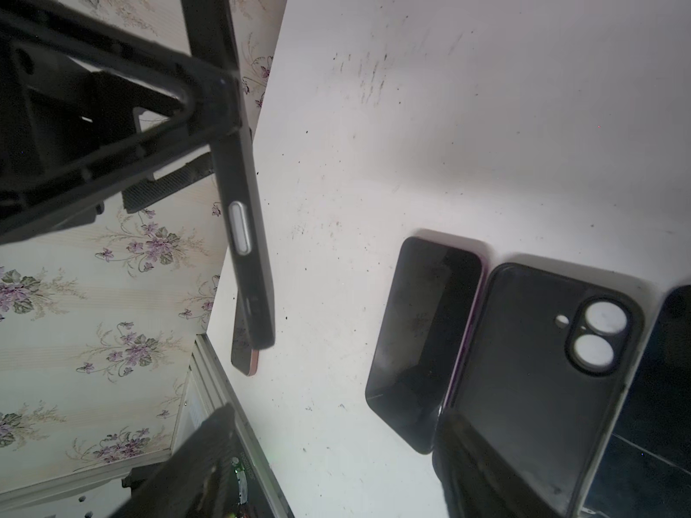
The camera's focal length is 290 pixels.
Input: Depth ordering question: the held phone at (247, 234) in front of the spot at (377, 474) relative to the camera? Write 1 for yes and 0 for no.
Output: 1
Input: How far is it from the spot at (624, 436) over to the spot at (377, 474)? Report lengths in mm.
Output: 179 millimeters
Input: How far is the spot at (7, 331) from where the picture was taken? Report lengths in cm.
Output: 43.7 centimeters
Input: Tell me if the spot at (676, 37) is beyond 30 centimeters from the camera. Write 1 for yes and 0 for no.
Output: 0
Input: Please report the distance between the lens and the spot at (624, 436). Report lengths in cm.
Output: 14.9 centimeters
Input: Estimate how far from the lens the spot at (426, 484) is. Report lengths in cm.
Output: 22.4 centimeters
